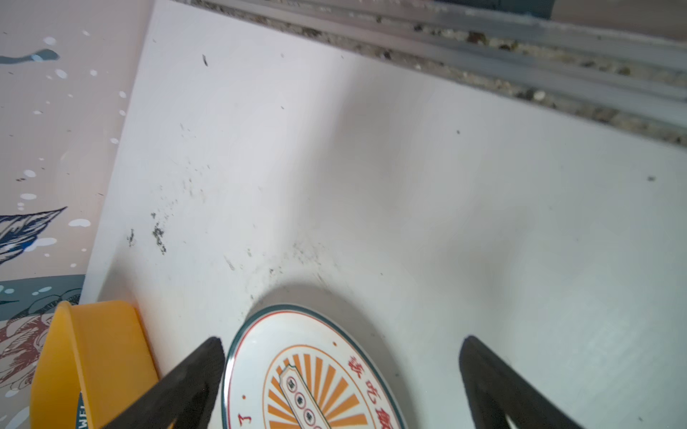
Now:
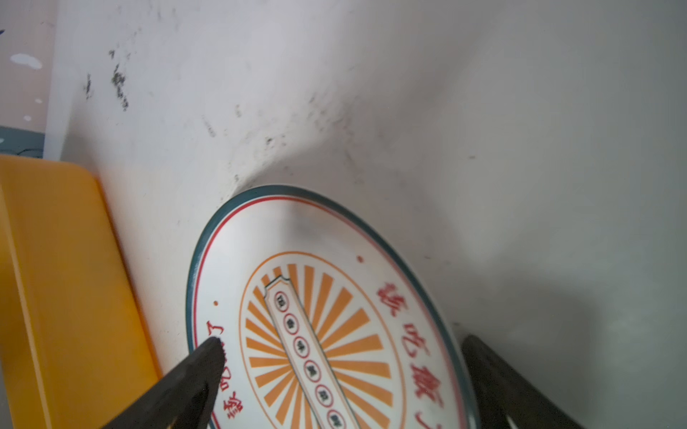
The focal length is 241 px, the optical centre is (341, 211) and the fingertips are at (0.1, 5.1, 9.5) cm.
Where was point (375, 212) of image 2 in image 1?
[340, 310]
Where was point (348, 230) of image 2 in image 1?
[325, 328]
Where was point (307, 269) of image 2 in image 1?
[305, 356]
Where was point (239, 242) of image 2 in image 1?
[258, 345]
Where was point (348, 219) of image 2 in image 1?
[324, 321]
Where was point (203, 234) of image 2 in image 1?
[233, 343]
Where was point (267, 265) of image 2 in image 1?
[278, 359]
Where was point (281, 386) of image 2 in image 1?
out of view
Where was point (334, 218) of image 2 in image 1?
[316, 321]
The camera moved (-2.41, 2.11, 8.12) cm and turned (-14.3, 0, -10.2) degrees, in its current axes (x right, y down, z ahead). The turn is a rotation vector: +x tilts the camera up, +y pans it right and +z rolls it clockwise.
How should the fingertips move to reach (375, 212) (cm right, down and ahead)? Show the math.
Same point in image 1: (340, 310)
Lens distortion: small
Corrected for the turn = (340, 310) rotated by (14.3, 0, 10.2) degrees = (329, 244)
Parallax in x = 329 - 375 = -46 px
Pixels from centre = 329 - 341 = -12 px
Depth = (focal length * move right - pixels from centre * move ahead) / parallax = (241 * (-2.41) - (-12) * 8.12) / (-46) = (-580.81 - (-97.44)) / (-46) = -483.37 / (-46) = 10.5 cm
Right of the camera = (x - centre x) * depth / focal length = (375 - 341) * 10.5 / 241 = 1.5 cm
Down from the camera = (y - centre y) * depth / focal length = (212 - 211) * 10.5 / 241 = 0.0 cm
From the fingertips = (right, down, depth) - fingertips = (1.5, 0.0, 10.5) - (0.1, 5.1, 9.5) = (1.4, -5.1, 1.0) cm
Is that point where the fingertips would close? no
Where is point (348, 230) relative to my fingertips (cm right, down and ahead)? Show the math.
Same point in image 1: (325, 328)
Lens distortion: small
Corrected for the turn = (325, 328) rotated by (14.3, 0, 10.2) degrees = (313, 257)
Parallax in x = 313 - 348 = -35 px
Pixels from centre = 313 - 341 = -28 px
Depth = (focal length * move right - pixels from centre * move ahead) / parallax = (241 * (-2.41) - (-28) * 8.12) / (-35) = (-580.81 - (-227.36)) / (-35) = -353.45 / (-35) = 10.1 cm
Right of the camera = (x - centre x) * depth / focal length = (348 - 341) * 10.1 / 241 = 0.3 cm
Down from the camera = (y - centre y) * depth / focal length = (230 - 211) * 10.1 / 241 = 0.8 cm
From the fingertips = (right, down, depth) - fingertips = (0.3, 0.8, 10.1) - (0.1, 5.1, 9.5) = (0.2, -4.3, 0.6) cm
Is that point where the fingertips would close? no
